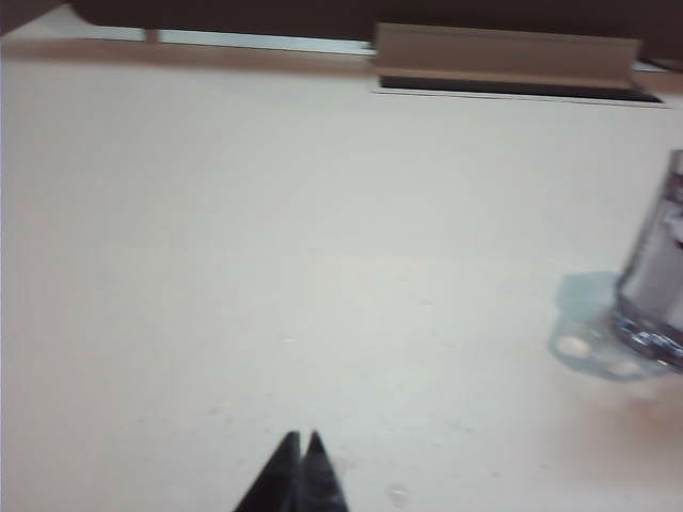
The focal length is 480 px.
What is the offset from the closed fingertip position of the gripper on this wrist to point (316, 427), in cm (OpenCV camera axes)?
(-0.7, 4.2, 13.4)

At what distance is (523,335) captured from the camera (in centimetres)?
28.6

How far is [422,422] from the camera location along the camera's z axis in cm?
23.5

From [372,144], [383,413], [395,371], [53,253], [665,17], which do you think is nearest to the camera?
[383,413]

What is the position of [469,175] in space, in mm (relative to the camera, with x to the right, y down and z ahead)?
(107, -74, 440)

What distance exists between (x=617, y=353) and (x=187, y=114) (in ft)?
1.442

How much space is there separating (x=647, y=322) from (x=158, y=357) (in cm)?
26.3

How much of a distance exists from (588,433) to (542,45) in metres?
0.595

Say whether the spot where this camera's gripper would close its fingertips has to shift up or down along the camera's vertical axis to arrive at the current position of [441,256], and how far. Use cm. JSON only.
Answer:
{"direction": "up", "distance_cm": 3.8}

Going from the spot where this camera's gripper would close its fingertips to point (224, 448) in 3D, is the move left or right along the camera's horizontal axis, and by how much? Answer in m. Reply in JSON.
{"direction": "left", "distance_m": 0.047}

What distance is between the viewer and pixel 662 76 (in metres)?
0.738

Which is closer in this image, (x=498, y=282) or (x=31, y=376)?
(x=31, y=376)

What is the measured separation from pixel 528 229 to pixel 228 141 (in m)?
0.281

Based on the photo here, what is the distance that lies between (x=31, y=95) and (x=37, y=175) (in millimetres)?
182

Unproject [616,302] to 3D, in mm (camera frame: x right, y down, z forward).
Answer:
(158, 27, 290)

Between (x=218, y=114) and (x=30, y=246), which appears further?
(x=218, y=114)

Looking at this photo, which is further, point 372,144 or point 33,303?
point 372,144

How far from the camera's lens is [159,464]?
0.209 m

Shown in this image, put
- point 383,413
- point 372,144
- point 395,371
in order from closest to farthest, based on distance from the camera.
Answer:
point 383,413
point 395,371
point 372,144

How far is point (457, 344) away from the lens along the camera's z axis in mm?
277

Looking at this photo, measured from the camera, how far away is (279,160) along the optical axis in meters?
0.436

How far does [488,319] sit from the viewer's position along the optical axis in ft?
0.967

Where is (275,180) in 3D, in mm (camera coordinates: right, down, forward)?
(-63, -65, 408)

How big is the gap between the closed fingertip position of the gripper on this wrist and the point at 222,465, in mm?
135

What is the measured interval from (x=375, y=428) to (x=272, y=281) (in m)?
0.118

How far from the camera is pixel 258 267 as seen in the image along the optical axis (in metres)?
0.318

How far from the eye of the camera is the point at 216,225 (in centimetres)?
35.1
